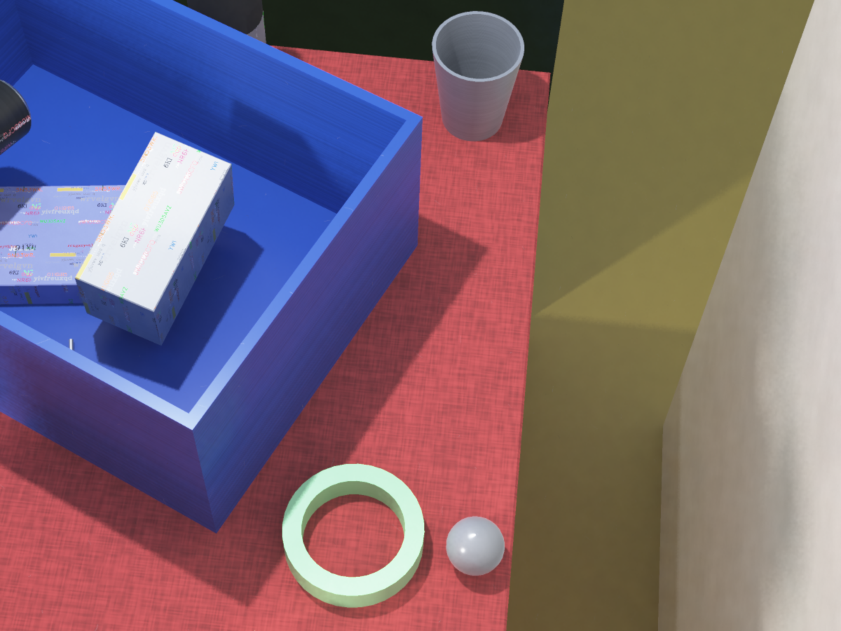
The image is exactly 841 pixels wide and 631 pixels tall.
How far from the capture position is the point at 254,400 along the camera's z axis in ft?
3.472

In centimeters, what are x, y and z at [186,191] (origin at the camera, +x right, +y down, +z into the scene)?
(-17.7, -9.4, 113.8)

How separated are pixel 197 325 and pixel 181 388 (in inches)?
2.29

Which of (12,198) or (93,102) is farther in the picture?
(93,102)

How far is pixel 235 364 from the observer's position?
99.8 centimetres

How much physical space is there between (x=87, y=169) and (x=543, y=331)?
0.857 meters

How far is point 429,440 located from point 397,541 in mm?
87

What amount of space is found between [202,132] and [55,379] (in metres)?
0.321

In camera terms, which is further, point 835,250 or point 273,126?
point 273,126

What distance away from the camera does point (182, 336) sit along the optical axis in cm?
120.1

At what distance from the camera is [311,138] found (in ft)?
3.924

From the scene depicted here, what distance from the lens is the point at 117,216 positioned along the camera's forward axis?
1.126 metres

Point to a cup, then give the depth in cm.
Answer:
(476, 57), 130.4 cm

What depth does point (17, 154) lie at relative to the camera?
129.1 cm

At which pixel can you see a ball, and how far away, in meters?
(475, 545), 1.074 meters

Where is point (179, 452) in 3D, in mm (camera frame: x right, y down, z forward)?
(-164, 93, 1020)

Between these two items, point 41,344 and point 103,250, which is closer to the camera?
point 41,344

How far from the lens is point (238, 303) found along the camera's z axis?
1.219 m

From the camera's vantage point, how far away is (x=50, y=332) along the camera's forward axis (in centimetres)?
120.0
